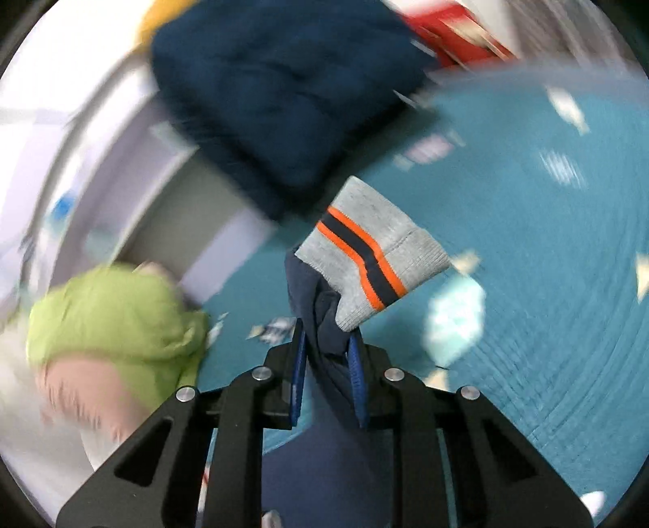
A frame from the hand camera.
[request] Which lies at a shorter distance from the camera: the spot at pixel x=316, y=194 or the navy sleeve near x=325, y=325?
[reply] navy sleeve near x=325, y=325
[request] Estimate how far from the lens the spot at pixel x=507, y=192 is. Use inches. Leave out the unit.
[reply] 10.5
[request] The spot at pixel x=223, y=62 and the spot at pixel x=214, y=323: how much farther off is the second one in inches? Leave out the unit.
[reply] 13.9
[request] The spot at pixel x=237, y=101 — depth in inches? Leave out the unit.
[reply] 15.7
